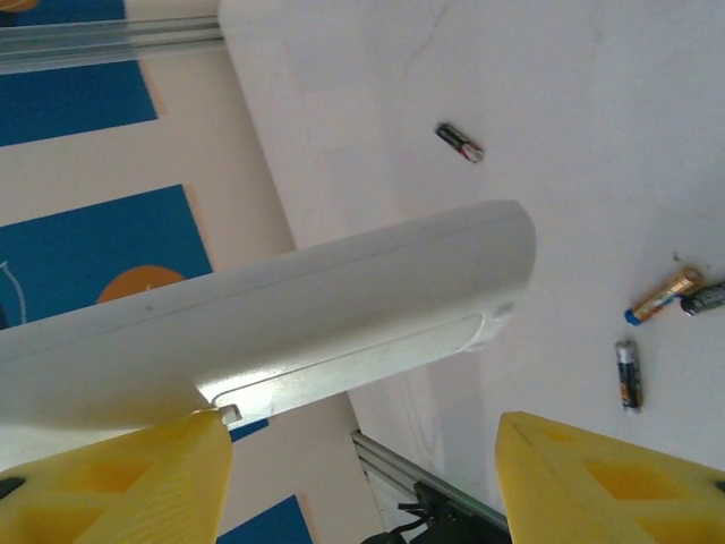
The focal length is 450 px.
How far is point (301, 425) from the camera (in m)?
0.74
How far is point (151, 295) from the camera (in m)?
0.08
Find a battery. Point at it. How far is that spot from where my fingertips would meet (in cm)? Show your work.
Where the fingertips would meet: pixel (366, 431), depth ≈ 9.4 cm
Battery: pixel (688, 278), depth ≈ 20.6 cm
Forward = object depth − fingertip depth = 20.6 − 9.4 = 11.2 cm
Right of the fingertips ≈ 15.2 cm
Down from the fingertips ≈ -3.1 cm
Total distance = √(forward² + right² + down²) = √(11.2² + 15.2² + (-3.1)²) = 19.1 cm
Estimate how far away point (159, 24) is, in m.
0.69
